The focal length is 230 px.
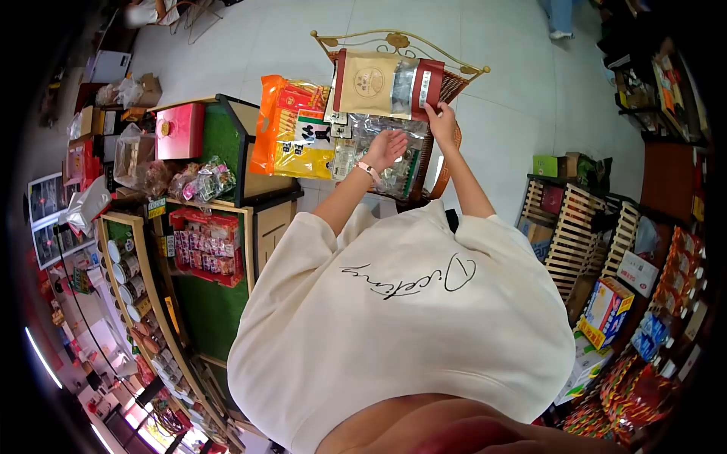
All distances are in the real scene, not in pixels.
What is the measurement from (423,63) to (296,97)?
45.7 cm

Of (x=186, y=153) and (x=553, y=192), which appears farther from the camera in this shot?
(x=553, y=192)

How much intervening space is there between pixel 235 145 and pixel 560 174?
6.128 ft

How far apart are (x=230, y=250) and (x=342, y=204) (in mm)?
767

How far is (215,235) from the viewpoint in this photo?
0.932m

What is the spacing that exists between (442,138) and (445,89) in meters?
0.263

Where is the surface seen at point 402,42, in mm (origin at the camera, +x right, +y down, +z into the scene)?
(83, -457, 433)

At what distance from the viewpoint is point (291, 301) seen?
0.822 ft

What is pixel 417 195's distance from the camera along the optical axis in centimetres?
105.5

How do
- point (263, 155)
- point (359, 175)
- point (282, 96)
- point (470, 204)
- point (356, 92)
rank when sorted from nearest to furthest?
1. point (470, 204)
2. point (359, 175)
3. point (356, 92)
4. point (282, 96)
5. point (263, 155)

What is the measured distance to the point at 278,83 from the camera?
2.207 ft

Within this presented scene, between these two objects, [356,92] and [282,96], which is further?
[282,96]

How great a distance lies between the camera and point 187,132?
2.603 feet

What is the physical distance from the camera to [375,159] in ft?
1.618

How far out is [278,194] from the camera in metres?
1.221

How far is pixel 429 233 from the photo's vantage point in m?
0.358

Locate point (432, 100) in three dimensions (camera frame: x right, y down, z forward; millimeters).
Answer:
(157, -319, 500)

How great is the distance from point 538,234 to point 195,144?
2009 millimetres

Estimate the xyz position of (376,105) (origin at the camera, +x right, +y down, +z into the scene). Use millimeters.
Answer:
(19, -333, 570)

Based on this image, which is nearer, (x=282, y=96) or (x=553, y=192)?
(x=282, y=96)

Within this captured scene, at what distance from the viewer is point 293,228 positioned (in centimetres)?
37.3

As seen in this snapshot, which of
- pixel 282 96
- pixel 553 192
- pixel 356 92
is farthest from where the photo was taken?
pixel 553 192

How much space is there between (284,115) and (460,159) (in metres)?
0.625
